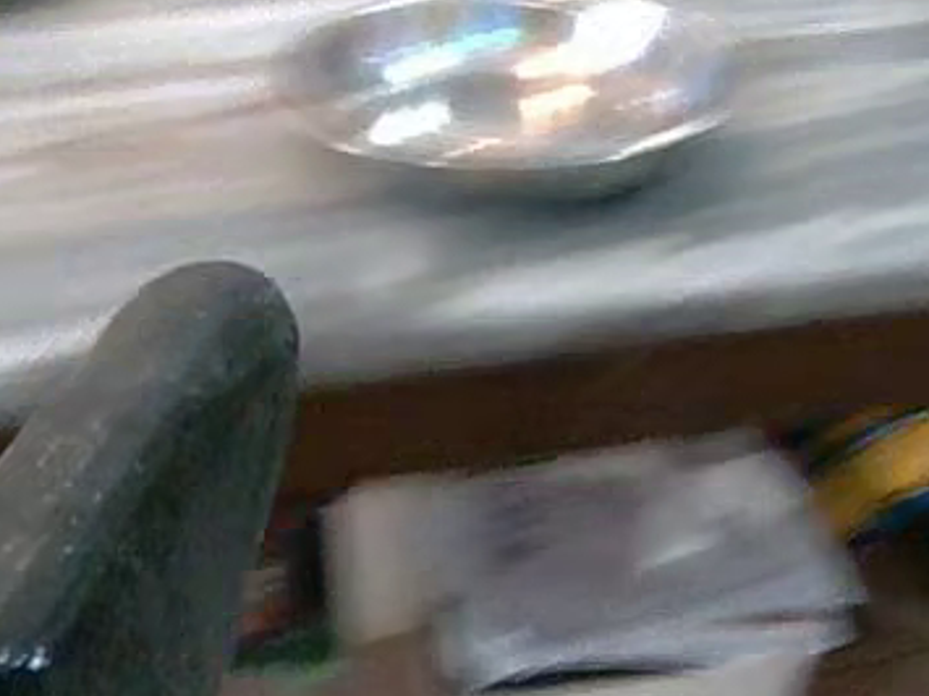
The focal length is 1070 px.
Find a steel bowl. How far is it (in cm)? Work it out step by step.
Position in the image: (571, 95)
Edge pixels: (288, 88), (727, 101)
Size in pixels = √((727 - 288)² + (101 - 88)²) = 439 px
Real size ≈ 14.7 cm
Distance from the camera = focal length × real size / size in pixels = 1070 × 14.7 / 439 = 35.8 cm
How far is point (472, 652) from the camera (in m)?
0.759
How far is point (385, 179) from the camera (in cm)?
34.7
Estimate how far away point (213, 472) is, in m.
0.079
